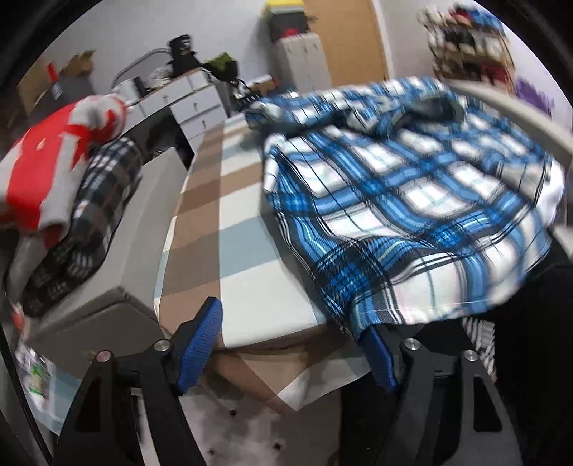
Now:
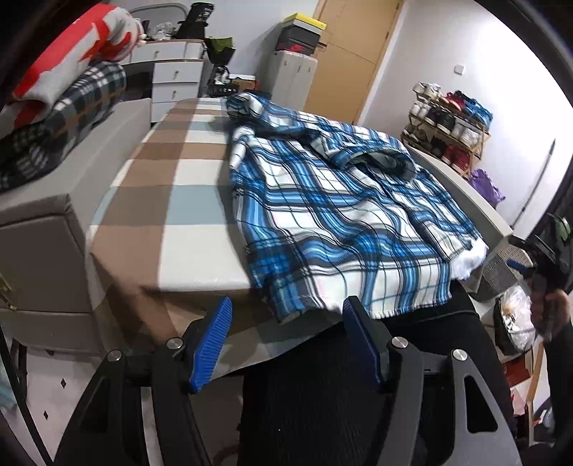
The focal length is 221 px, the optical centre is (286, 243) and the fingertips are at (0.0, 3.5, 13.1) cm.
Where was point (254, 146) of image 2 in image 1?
[289, 152]
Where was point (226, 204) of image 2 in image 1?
[274, 233]
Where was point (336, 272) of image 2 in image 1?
[417, 273]
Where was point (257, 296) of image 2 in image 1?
[335, 325]
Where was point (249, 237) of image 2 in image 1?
[309, 260]
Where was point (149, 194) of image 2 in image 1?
[198, 248]
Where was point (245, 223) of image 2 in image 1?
[300, 246]
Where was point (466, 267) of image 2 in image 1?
[550, 205]
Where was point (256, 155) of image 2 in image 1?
[293, 163]
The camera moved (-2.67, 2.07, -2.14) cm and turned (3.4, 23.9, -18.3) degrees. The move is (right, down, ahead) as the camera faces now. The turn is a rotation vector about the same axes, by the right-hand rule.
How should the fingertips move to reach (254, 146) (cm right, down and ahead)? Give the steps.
Same point in image 1: (289, 152)
Lens distortion: too large to triangulate
Estimated depth ≈ 27.0 cm
Right of the camera ≈ -4.2 cm
Down from the camera ≈ -12.8 cm
Offset = (right, down, depth) - fingertips = (-4.2, -12.8, 27.0) - (0.0, 3.5, 13.1) = (-4.2, -16.3, 13.9) cm
Would closing now pinch that exact spot? no
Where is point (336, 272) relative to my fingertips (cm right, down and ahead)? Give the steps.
Same point in image 1: (417, 273)
Lens distortion: too large to triangulate
Estimated depth ≈ 14.2 cm
Right of the camera = (x - centre x) · depth / focal length = (336 - 286) · 14.2 / 221 = 3.2 cm
Down from the camera = (y - centre y) · depth / focal length = (272 - 243) · 14.2 / 221 = 1.9 cm
Offset = (right, down, depth) - fingertips = (3.2, 1.9, 14.2) - (0.0, 3.5, 13.1) = (3.2, -1.6, 1.1) cm
Would closing now pinch that exact spot? maybe
